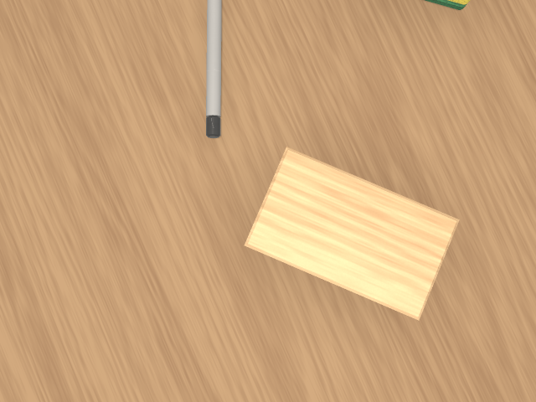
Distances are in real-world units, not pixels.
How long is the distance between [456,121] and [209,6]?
0.491ft

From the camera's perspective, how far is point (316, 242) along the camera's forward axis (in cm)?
26.5

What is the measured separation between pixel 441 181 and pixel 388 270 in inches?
2.70

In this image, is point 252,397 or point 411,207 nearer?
point 411,207

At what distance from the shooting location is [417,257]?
0.867 ft

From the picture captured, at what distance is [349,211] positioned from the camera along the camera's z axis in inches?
10.46

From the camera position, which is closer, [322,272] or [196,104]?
[322,272]

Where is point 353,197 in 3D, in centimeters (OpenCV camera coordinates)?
(4.2, -0.2, 26.6)

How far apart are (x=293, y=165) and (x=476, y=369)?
0.149 m

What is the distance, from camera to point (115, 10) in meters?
0.307

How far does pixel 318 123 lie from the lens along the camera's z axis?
0.994 ft

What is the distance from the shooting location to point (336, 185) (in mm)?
267

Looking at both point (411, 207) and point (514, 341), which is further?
point (514, 341)

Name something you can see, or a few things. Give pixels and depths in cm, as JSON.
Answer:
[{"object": "block", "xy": [352, 233], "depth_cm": 26.5}]

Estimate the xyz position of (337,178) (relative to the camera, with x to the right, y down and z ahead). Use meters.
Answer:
(0.034, -0.011, 0.267)

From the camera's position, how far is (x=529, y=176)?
0.988 feet

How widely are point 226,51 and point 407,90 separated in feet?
0.337

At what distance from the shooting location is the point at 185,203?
0.299 meters
